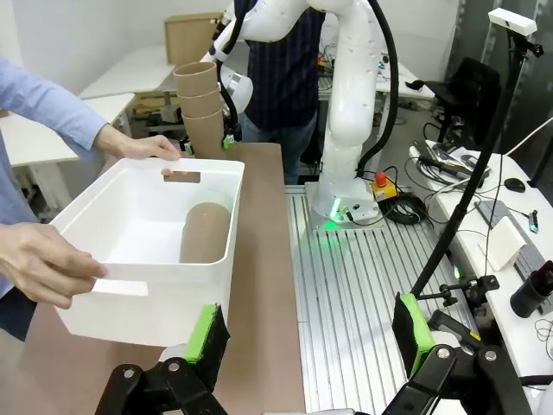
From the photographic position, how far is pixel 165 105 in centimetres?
201.5

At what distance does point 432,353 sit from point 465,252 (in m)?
0.861

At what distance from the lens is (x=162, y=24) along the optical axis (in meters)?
2.711

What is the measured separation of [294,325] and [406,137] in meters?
2.966

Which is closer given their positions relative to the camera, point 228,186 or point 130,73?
point 228,186

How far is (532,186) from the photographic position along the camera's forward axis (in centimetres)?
104.7

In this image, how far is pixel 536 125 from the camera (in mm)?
2194

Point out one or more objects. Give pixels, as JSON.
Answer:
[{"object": "basket", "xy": [206, 231]}]

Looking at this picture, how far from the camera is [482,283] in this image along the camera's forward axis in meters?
0.680

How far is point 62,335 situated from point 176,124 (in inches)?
71.40

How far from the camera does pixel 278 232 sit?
76.2cm

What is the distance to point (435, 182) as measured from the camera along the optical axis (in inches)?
39.91

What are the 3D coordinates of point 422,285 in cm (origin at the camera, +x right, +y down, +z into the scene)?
(31.3, 15.5, 61.8)

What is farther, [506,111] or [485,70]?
[485,70]

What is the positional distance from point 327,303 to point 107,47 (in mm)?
2826

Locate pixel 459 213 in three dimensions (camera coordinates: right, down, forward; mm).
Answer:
(316, 0, 483)

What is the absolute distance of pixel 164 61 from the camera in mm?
2132

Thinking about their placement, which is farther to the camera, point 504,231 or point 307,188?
point 307,188
